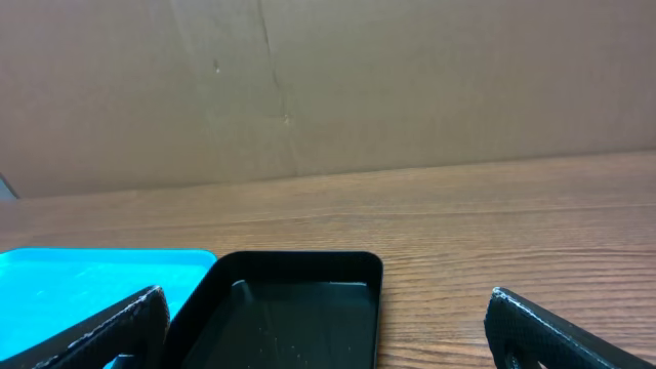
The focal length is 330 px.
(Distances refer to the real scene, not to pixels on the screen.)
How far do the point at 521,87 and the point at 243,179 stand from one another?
527 mm

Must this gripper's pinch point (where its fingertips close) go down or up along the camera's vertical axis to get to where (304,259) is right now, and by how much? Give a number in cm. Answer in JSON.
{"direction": "down", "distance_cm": 4.8}

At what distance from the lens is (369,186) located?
57.7cm

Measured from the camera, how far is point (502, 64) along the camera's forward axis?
51.6cm

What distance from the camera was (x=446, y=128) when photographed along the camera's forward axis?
57.7 centimetres

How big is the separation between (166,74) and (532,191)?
2.078 ft

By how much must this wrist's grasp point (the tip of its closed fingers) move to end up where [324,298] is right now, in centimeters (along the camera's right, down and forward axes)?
(0.0, 8.7, 25.4)

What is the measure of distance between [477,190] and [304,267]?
11.96 inches

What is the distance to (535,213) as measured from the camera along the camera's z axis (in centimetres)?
43.0

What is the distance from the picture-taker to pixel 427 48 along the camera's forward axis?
1.707ft

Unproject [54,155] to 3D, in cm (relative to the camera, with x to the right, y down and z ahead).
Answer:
(-61.5, -6.3, 75.0)

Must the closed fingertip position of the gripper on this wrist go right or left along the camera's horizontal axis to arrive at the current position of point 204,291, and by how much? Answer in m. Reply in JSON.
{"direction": "left", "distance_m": 0.123}

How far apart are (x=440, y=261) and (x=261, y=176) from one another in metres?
0.41

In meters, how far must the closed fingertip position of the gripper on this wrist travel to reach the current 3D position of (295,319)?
0.26

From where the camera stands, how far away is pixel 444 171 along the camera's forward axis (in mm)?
581

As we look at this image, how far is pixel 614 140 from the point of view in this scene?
0.55 meters

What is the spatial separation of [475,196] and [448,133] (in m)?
0.14

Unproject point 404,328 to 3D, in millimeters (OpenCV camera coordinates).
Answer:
(73, 134, 305)

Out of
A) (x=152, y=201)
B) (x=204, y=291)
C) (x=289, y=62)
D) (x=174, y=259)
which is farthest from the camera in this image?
(x=152, y=201)

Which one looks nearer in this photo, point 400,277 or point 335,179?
point 400,277

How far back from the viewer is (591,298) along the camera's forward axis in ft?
0.98

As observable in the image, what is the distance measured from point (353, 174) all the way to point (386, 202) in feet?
0.44

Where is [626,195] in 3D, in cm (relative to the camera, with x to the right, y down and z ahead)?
(39.7, 1.6, 43.3)

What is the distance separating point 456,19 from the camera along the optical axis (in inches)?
19.50

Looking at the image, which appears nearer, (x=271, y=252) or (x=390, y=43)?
(x=271, y=252)

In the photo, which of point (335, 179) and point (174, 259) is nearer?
point (174, 259)

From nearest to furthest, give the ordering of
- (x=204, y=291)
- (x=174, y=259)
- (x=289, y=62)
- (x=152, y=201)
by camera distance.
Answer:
1. (x=204, y=291)
2. (x=174, y=259)
3. (x=289, y=62)
4. (x=152, y=201)
